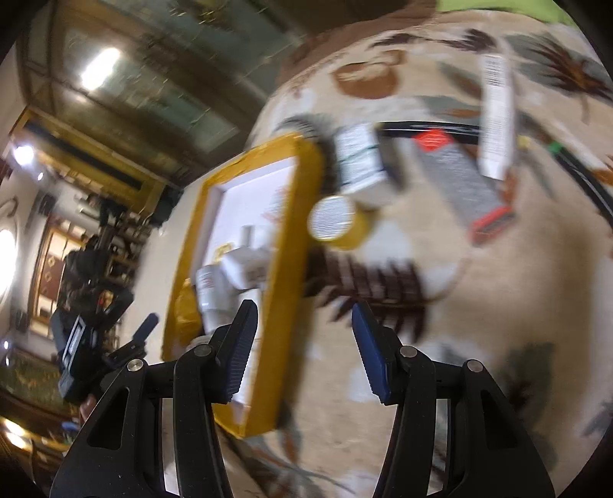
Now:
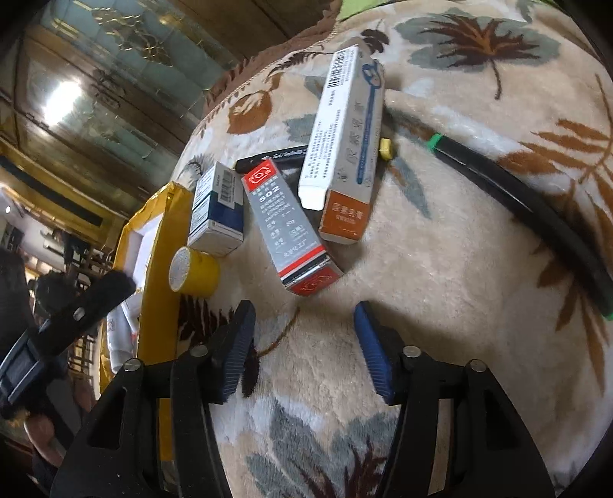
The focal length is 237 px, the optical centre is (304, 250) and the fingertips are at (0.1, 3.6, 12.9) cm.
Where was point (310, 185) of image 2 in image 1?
[492, 159]
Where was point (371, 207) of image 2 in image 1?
[514, 185]
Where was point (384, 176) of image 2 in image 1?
[520, 163]
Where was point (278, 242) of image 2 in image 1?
[466, 198]
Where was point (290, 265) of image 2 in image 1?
[483, 218]
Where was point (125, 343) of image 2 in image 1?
[224, 301]
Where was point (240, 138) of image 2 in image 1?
[363, 102]
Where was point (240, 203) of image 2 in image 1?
[387, 163]
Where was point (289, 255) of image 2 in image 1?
[478, 210]
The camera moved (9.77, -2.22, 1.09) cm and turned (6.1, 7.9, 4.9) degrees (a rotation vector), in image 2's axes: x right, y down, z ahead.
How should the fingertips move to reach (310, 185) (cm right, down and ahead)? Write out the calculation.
Match in image 1: (492, 159)
Lens distortion: too large to triangulate
Estimated depth ≈ 12.0 cm
Right of the camera = (x − centre x) × depth / focal length = (310 − 304) × 12.0 / 237 = 0.3 cm
Down from the camera = (y − centre y) × depth / focal length = (185 − 250) × 12.0 / 237 = -3.3 cm
From the fingertips = (right, down, depth) − fingertips = (0.3, -3.3, 12.0) − (0.1, 3.6, 12.9) = (0.2, -6.9, -0.9) cm
Would closing now pinch that exact spot? no
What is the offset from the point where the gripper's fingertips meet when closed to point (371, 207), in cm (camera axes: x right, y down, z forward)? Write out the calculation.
Match in image 1: (514, 185)
Lens distortion: too large to triangulate
Estimated depth ≈ 13.3 cm
Right of the camera ≈ 3.9 cm
Down from the camera ≈ -2.5 cm
From the fingertips = (right, down, depth) − fingertips = (3.9, -2.5, 13.3) − (0.1, 3.6, 12.9) = (3.8, -6.1, 0.4) cm
Would closing now pinch that exact spot? no
